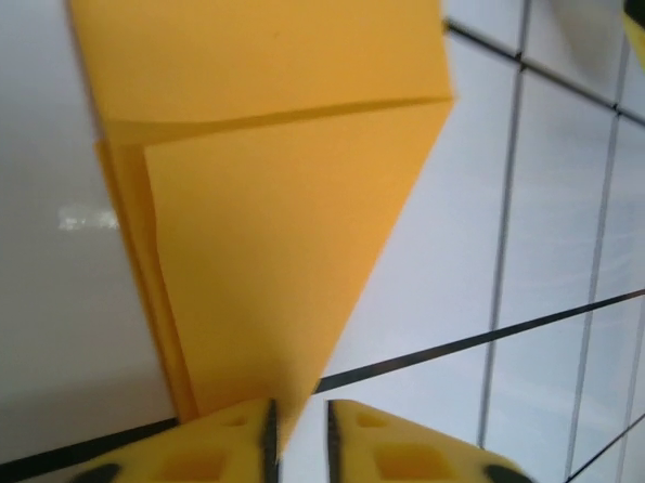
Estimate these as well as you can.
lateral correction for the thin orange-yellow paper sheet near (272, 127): Left by 7 millimeters
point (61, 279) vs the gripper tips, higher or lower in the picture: Higher
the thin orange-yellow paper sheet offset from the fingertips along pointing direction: 27 millimeters
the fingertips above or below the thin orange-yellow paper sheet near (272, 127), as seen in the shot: Below
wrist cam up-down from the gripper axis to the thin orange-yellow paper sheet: Up by 57 millimeters
